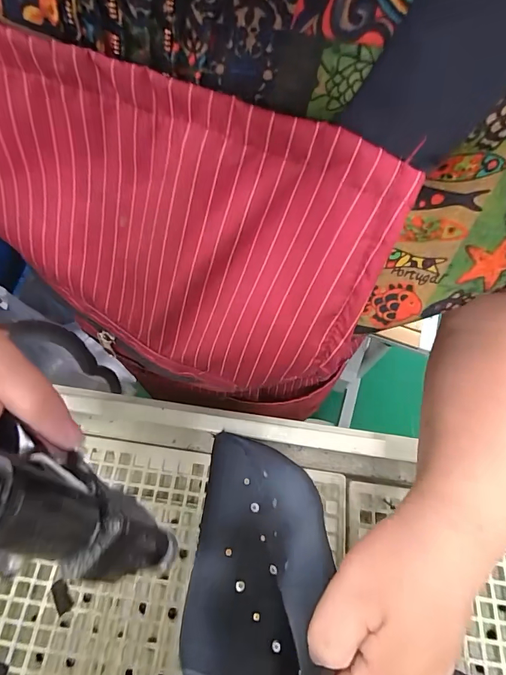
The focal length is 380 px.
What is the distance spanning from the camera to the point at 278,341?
174 mm

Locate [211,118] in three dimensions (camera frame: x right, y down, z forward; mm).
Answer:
(-15, -79, 133)

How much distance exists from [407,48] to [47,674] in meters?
0.533

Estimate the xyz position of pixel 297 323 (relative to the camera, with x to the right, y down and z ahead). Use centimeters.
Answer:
(1.9, -0.6, 16.5)

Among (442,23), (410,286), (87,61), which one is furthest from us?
(410,286)

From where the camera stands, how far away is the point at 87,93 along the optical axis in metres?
0.141

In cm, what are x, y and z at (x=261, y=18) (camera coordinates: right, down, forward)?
(0.2, -10.2, 11.8)

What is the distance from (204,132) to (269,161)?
0.086 feet

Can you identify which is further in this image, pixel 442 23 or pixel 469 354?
pixel 469 354

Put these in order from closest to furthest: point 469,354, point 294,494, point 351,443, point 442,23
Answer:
point 442,23
point 469,354
point 294,494
point 351,443

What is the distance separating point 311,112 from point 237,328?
0.310ft

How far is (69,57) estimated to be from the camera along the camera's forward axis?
13.1 cm

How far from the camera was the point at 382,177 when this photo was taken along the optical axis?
13.3cm

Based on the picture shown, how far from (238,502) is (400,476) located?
0.497 feet

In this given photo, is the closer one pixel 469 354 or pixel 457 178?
pixel 457 178

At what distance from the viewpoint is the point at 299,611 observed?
0.234 metres

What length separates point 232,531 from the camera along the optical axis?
1.065 feet

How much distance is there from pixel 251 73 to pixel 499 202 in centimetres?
10.4

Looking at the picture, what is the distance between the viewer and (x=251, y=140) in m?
0.135

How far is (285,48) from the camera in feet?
0.398

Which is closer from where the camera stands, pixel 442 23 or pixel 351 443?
pixel 442 23

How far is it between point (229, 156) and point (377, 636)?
221 mm

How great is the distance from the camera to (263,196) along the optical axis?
5.84 inches
